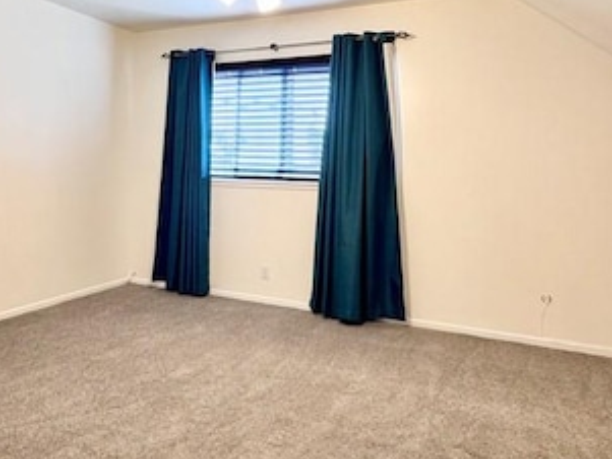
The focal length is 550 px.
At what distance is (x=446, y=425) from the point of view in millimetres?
2676

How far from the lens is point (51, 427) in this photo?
7.66ft

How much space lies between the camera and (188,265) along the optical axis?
15.1ft

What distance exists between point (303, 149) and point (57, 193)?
197cm

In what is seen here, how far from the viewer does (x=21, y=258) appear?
3.81 meters

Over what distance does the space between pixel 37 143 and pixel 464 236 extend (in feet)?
10.3

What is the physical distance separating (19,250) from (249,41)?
2.43 m

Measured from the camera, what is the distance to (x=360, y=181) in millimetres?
4029

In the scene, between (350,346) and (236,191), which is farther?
(236,191)

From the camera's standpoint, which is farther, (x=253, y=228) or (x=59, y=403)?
(x=253, y=228)

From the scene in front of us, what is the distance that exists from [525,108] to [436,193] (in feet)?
2.63

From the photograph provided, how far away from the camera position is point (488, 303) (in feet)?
13.2

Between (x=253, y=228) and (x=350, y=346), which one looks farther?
(x=253, y=228)

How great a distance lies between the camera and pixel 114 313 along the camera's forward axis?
400 centimetres

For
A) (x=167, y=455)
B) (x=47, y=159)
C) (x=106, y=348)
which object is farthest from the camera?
(x=47, y=159)

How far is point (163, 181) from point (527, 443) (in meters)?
3.29

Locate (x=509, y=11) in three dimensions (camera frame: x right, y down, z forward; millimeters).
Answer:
(1318, -1468, 3750)

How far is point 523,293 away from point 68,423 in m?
2.93

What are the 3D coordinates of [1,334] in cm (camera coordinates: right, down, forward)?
(-198, 67, 339)

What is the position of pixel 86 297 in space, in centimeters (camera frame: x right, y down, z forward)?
(-182, 55, 438)

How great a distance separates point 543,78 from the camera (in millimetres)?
3741

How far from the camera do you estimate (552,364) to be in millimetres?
3576

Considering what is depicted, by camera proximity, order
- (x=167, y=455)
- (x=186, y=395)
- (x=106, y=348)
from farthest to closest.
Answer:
(x=106, y=348), (x=186, y=395), (x=167, y=455)
